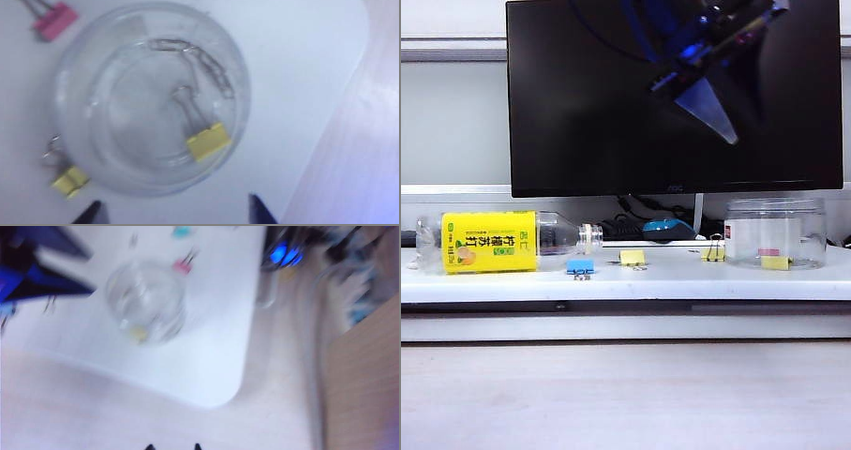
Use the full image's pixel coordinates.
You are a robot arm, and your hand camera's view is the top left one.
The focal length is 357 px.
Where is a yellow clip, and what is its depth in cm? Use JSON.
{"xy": [207, 140], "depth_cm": 23.0}
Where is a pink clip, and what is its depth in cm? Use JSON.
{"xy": [53, 19], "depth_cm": 24.1}
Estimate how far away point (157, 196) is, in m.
0.22
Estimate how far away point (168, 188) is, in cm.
22.6
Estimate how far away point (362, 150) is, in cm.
29.7
